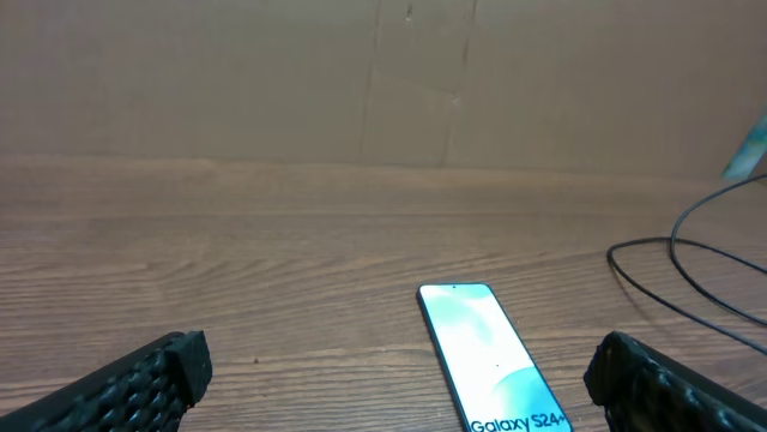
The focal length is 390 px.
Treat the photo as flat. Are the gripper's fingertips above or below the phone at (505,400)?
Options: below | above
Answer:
above
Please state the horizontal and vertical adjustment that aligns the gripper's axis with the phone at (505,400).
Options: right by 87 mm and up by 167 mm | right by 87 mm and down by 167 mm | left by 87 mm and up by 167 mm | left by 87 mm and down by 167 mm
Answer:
right by 87 mm and down by 167 mm
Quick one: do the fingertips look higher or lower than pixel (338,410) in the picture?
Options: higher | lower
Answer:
higher
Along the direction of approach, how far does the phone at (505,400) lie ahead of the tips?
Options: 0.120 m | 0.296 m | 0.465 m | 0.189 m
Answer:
0.120 m
